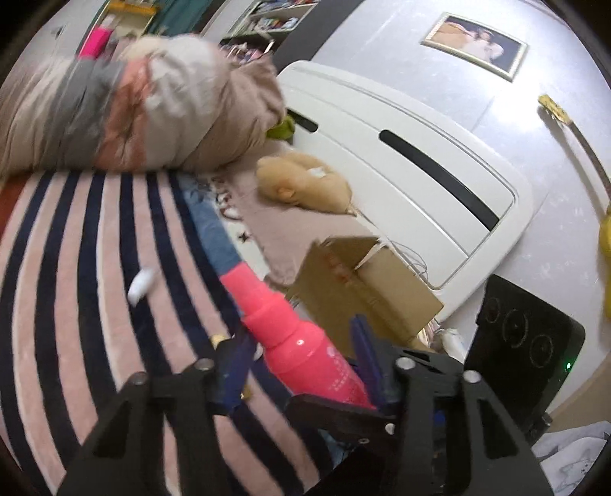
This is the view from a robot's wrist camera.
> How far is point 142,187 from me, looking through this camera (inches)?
about 16.2 in
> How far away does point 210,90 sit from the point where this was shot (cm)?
about 37.4 cm
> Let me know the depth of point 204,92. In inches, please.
about 14.5 in
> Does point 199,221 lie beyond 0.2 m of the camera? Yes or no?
yes
